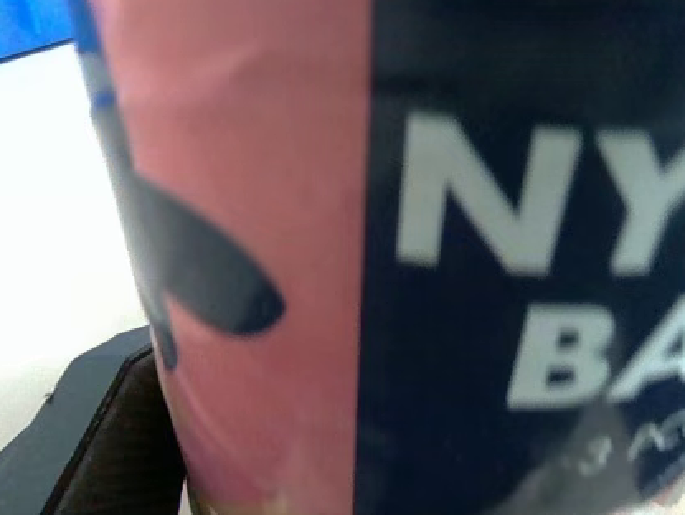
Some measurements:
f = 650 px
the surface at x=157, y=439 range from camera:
7.4 cm
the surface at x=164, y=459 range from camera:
7.5 cm
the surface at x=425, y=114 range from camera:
3.9 cm
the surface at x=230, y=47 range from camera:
4.1 cm
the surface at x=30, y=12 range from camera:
29.1 cm
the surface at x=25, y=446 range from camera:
6.3 cm
